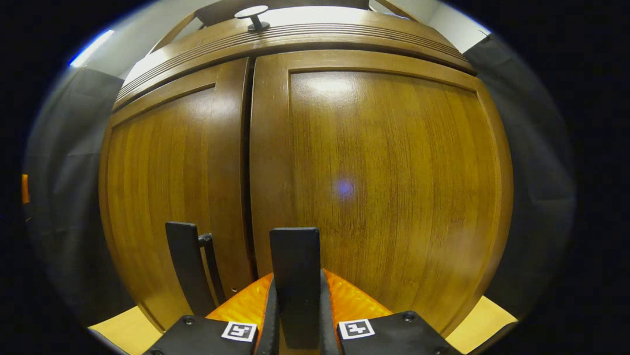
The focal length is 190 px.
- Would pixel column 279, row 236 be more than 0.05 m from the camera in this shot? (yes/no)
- Yes
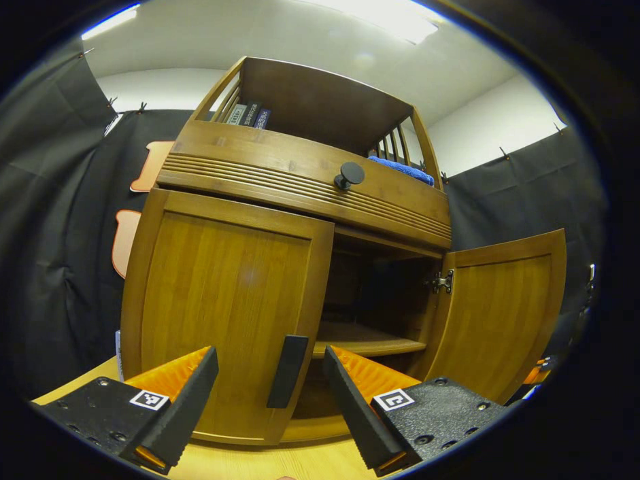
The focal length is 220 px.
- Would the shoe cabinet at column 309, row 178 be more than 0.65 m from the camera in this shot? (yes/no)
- No
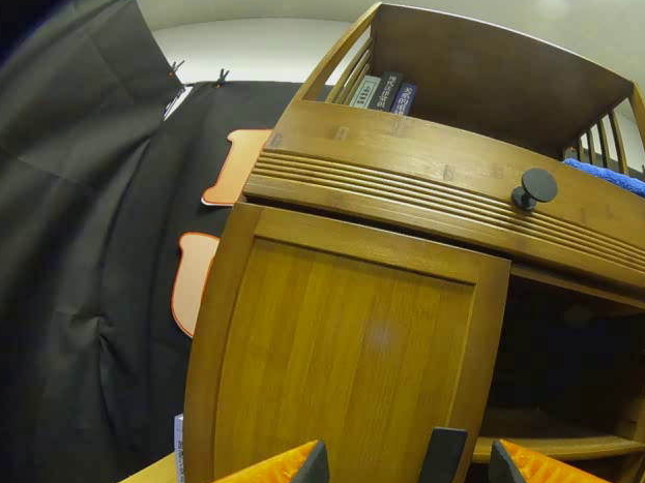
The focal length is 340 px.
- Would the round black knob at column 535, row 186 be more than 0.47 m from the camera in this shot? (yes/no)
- No
